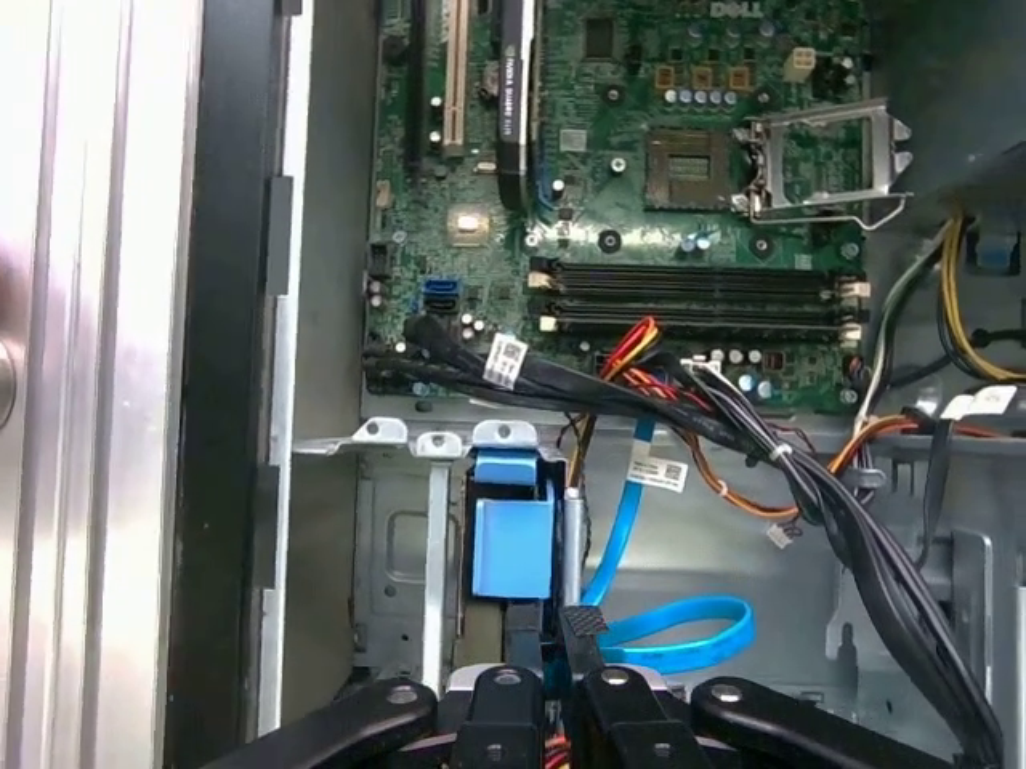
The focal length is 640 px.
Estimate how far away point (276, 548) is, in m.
0.164
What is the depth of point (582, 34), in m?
0.323
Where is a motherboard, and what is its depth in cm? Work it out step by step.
Location: (597, 167)
Edge pixels: (373, 180), (865, 208)
Span in pixels = √((865 − 373)² + (208 − 180)²) = 493 px
Actual span ≈ 23.9 cm
Depth = focal length × actual span / span in pixels = 640 × 23.9 / 493 = 31.0 cm
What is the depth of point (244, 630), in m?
0.160
